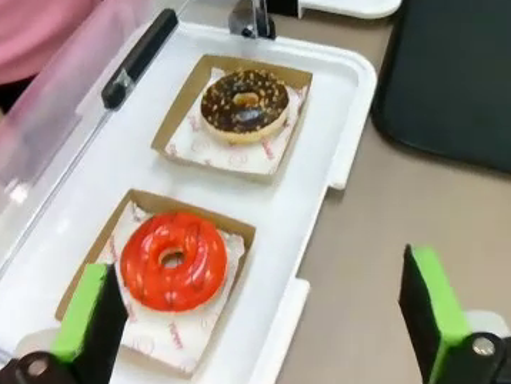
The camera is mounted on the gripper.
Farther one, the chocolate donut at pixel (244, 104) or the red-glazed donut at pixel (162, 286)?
chocolate donut

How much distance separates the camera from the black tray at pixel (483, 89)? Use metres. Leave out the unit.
0.549

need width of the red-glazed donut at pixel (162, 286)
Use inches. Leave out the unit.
3.5

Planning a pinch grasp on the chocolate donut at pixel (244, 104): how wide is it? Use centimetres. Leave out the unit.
9.1

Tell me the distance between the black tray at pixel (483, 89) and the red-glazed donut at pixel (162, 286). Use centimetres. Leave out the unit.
41.6

